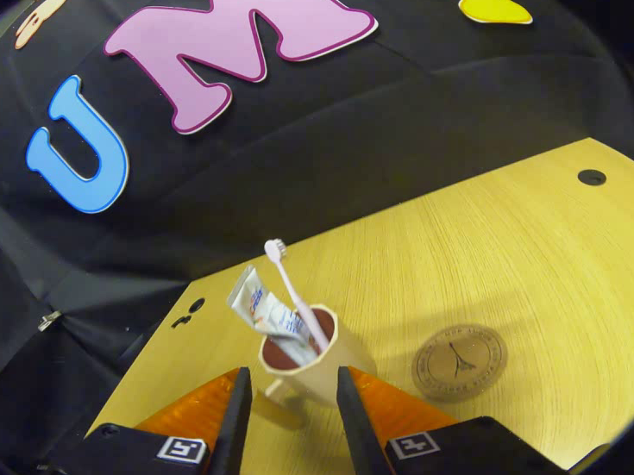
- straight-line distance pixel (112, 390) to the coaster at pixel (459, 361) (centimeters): 116
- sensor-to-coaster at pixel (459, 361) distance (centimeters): 21
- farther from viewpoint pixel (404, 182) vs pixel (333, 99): pixel (404, 182)
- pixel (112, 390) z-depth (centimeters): 69
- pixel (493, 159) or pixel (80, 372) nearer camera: pixel (493, 159)
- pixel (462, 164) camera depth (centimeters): 42
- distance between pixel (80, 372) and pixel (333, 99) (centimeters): 122
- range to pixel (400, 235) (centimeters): 43
